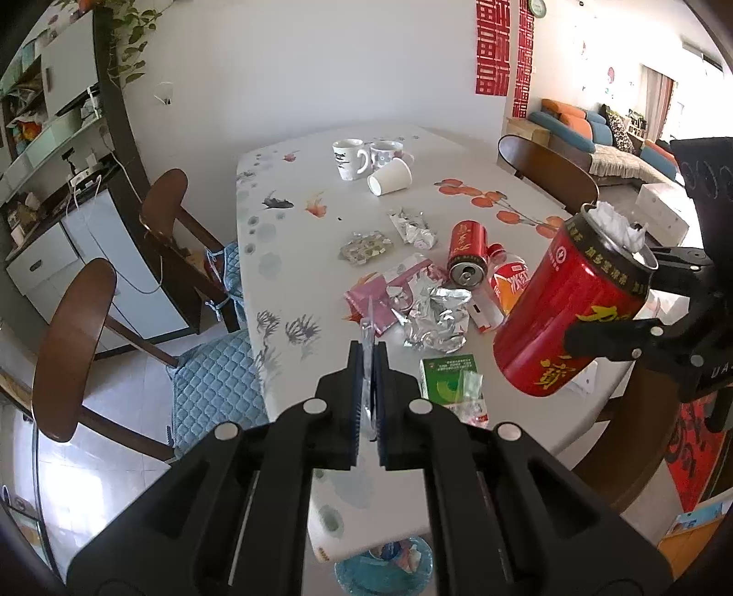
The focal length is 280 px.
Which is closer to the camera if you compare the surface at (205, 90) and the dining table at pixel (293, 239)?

dining table at pixel (293, 239)

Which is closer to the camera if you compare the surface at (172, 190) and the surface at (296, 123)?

surface at (172, 190)

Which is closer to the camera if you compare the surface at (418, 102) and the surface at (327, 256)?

surface at (327, 256)

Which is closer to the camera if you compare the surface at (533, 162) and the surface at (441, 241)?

surface at (441, 241)

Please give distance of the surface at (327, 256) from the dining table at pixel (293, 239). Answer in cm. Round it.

9

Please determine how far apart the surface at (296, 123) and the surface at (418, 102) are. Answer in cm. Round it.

62

